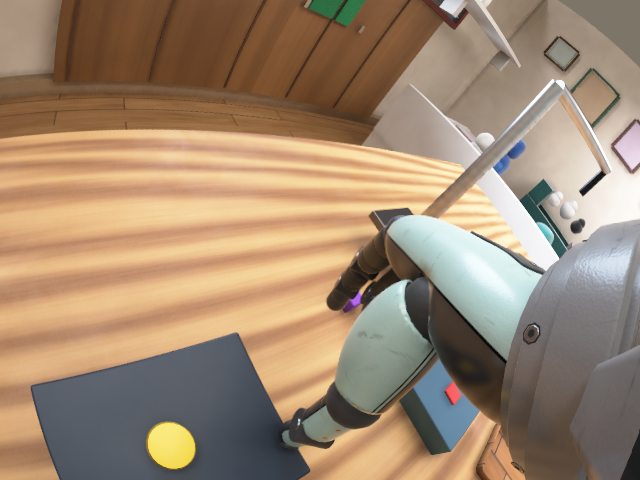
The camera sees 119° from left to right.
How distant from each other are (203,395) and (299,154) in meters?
0.421

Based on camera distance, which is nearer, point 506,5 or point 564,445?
point 564,445

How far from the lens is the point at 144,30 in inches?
45.71

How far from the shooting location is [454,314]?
68 mm

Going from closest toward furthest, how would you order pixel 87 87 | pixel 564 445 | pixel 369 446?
pixel 564 445
pixel 369 446
pixel 87 87

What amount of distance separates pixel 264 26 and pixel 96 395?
196.8 cm

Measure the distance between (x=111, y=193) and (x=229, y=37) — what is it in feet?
5.524

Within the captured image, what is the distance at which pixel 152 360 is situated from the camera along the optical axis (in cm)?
12.9

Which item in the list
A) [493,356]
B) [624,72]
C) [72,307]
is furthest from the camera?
[624,72]

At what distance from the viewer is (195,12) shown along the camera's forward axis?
48.48 inches

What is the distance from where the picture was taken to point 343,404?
9.5 cm

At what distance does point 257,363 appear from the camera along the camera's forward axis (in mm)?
252

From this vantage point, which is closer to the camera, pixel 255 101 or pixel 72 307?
pixel 72 307

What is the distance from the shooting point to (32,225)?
0.199m

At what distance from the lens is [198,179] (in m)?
0.346

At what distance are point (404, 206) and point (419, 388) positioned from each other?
0.365 meters

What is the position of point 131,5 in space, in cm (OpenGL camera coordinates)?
(-93.3, 116.0, -100.1)

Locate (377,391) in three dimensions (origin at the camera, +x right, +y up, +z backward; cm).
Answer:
(1.8, -4.8, -8.8)

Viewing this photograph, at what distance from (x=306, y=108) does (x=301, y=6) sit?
93.5cm

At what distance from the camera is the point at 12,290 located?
16.1 centimetres

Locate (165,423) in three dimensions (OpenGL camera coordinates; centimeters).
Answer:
(-7.0, -8.3, -11.0)

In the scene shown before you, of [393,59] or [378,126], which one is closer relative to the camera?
[378,126]

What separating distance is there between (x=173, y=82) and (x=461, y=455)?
2039 millimetres
